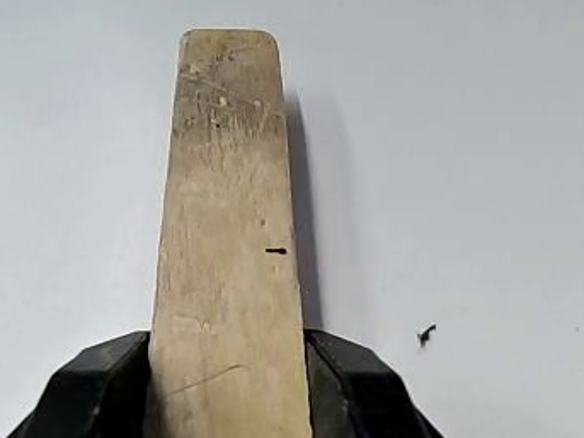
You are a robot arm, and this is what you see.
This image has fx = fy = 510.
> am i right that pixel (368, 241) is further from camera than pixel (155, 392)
Yes.
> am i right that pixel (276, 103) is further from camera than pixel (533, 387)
Yes.
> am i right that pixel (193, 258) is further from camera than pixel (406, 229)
No.
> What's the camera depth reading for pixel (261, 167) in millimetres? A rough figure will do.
114 millimeters.
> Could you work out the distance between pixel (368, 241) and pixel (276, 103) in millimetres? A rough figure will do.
39 millimeters.
